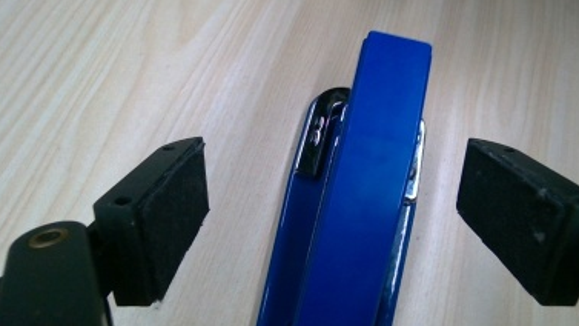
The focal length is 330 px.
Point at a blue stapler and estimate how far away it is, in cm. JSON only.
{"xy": [349, 205], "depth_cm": 10.0}
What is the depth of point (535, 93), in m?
0.180
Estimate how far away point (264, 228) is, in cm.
14.9
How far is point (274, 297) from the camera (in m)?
0.132
